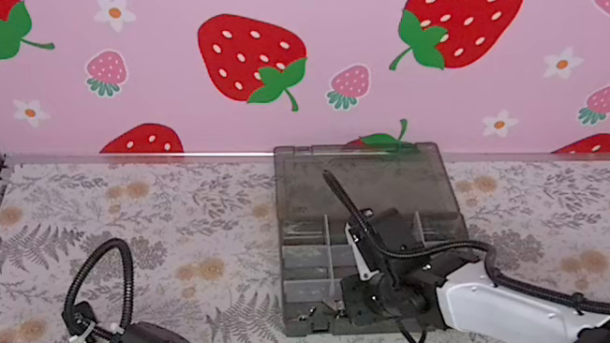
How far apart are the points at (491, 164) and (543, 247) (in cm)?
20.0
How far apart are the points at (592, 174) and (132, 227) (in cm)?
81.4
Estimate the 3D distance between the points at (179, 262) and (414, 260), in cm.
45.5
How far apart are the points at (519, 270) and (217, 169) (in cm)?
53.7
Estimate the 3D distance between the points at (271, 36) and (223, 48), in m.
0.082
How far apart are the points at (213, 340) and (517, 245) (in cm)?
51.6
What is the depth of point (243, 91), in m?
1.166
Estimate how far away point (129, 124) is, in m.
1.219
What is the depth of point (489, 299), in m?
0.640
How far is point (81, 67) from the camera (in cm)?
112.5
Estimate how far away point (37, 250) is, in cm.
110.8
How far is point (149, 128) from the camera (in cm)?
123.0
